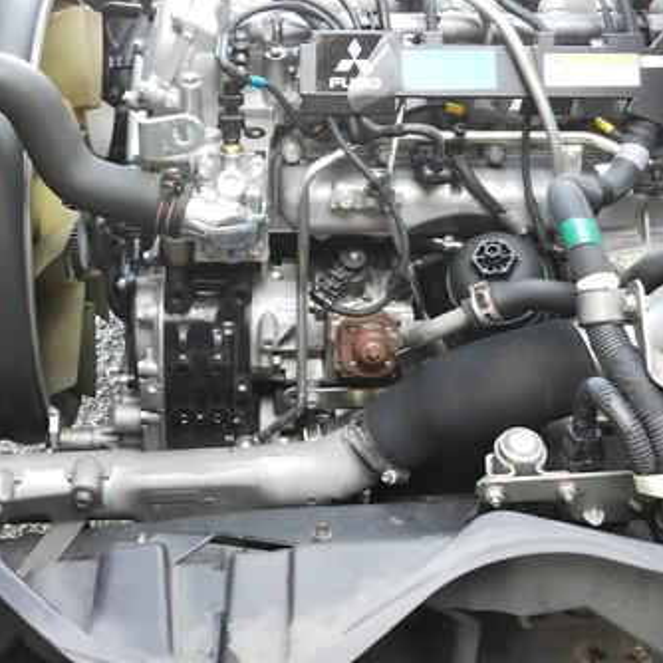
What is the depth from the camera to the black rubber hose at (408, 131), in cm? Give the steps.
Edges: (359, 117), (446, 149)
True size across the view ≈ 7.8 cm
Size in pixels = √((446 − 359)² + (149 − 117)²) = 93 px
Focal length ≈ 1100 px
Distance from the camera = focal length × true size ÷ size in pixels = 1100 × 7.8 ÷ 93 = 92.3 cm
